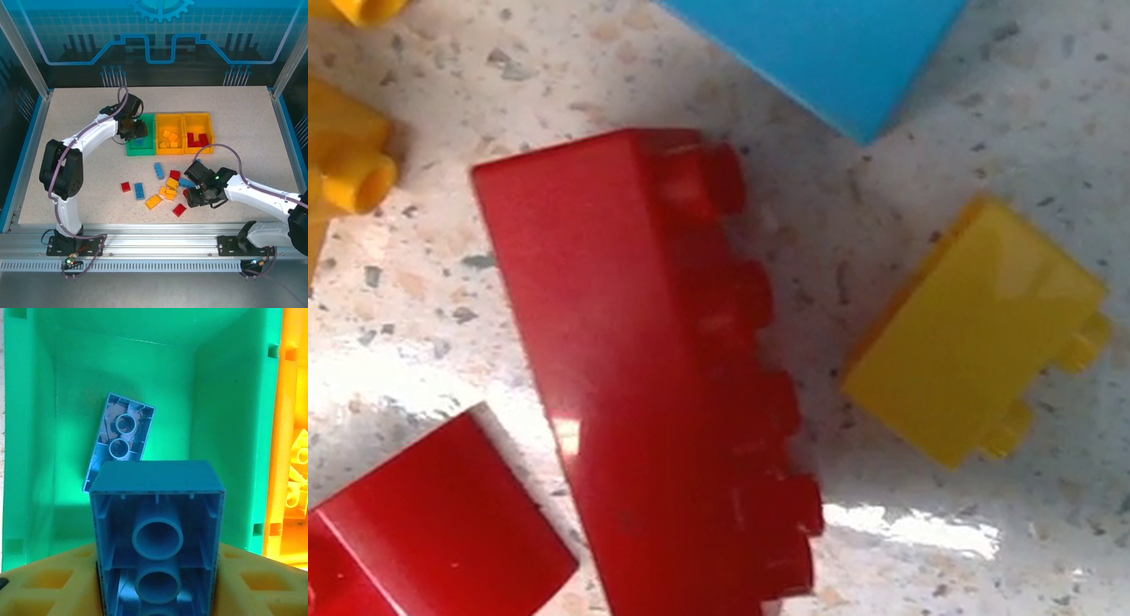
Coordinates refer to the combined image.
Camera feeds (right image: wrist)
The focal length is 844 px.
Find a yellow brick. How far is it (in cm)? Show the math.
Position in the image: (977, 327)
Endpoints: (909, 441), (1058, 247)
Span in the image = √((1058 − 909)² + (441 − 247)²) = 245 px
Physical span ≈ 3.1 cm
Depth = focal length × physical span ÷ span in the image = 844 × 3.1 ÷ 245 = 10.7 cm
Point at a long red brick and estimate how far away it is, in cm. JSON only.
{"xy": [661, 386], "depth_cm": 9.7}
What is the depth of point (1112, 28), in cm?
11.0
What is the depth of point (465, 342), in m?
0.13
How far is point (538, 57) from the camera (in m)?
0.12
